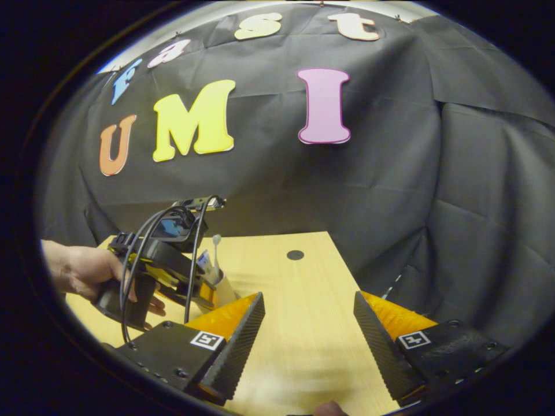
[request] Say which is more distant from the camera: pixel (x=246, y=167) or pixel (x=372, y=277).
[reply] pixel (x=372, y=277)
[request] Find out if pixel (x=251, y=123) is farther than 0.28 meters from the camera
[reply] yep
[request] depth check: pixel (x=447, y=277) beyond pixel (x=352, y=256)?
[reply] nope
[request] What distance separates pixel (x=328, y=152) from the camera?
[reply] 0.564 meters
